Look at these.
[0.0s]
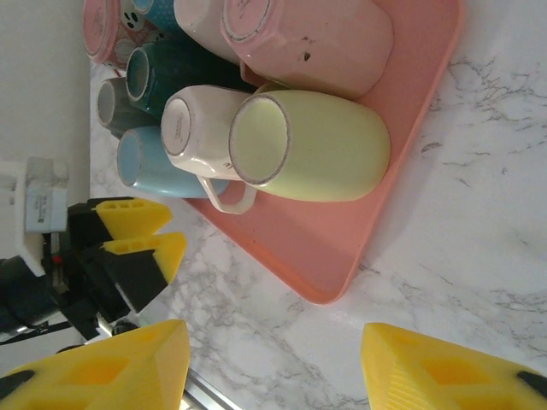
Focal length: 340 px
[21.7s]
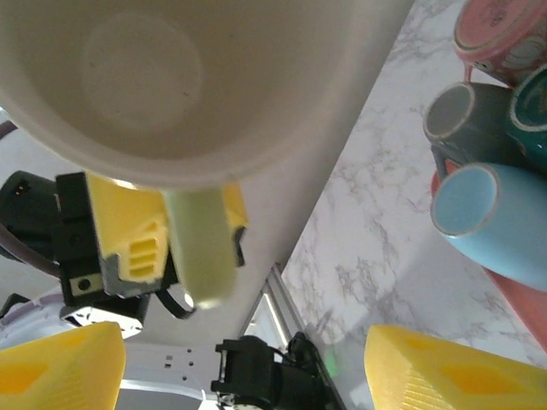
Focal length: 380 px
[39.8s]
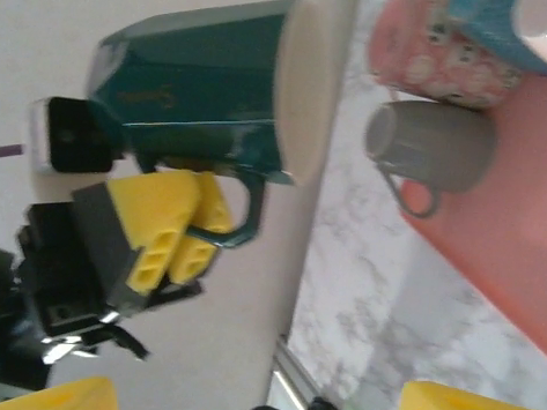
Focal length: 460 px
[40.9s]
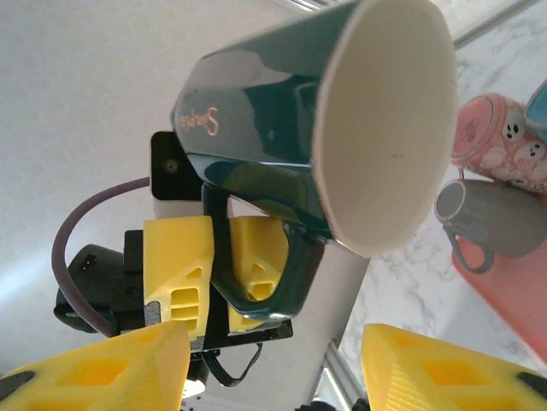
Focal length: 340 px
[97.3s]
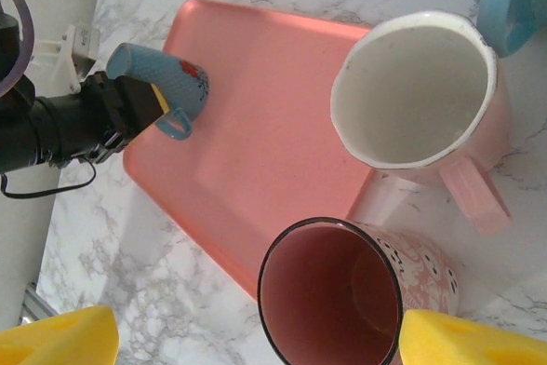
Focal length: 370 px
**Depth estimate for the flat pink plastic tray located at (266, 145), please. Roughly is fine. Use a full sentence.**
Judging by eye, the flat pink plastic tray located at (266, 145) is 387 mm from the camera.

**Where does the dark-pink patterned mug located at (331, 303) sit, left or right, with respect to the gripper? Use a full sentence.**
Compared with the jaws, the dark-pink patterned mug located at (331, 303) is off to the right.

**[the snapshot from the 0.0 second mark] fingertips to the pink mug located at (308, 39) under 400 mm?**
Yep

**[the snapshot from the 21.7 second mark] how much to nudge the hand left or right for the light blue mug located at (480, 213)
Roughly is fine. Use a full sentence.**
Lining my fingers up with the light blue mug located at (480, 213) takes a sideways move of 159 mm right.

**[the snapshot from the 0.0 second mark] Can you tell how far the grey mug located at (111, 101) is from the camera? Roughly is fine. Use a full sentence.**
The distance between the camera and the grey mug located at (111, 101) comes out to 366 mm.

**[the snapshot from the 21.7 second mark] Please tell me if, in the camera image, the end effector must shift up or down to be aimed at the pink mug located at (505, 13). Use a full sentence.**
The gripper, to aim squarely at the pink mug located at (505, 13), must move in the image up.

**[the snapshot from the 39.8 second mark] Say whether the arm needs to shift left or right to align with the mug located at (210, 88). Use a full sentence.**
In the photo, the mug located at (210, 88) is found to the left of the gripper.

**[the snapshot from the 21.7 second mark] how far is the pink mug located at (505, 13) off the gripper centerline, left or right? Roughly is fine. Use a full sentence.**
To line the gripper up with the pink mug located at (505, 13), it needs to move 191 mm right.

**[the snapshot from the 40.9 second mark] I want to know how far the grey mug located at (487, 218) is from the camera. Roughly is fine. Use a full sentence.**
In camera coordinates, the grey mug located at (487, 218) has a depth of 372 mm.

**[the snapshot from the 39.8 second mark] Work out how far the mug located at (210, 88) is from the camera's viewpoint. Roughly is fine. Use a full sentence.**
Seen from the camera, the mug located at (210, 88) lies at a depth of 200 mm.

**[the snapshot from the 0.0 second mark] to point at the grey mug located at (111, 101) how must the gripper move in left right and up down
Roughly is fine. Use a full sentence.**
Pointing the fingers straight at the grey mug located at (111, 101) calls for a shift of 181 mm left and 25 mm up.

